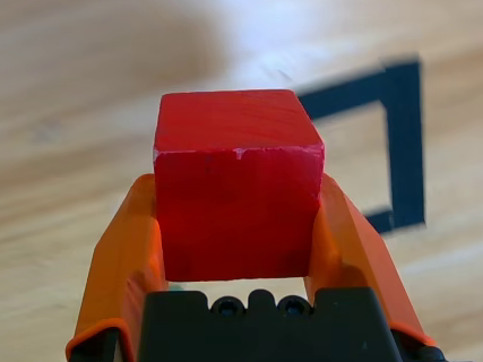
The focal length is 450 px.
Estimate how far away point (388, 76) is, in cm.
21.4
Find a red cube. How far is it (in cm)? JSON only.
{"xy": [239, 154], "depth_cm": 10.8}
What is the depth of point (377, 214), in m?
0.249
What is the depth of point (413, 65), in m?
0.212
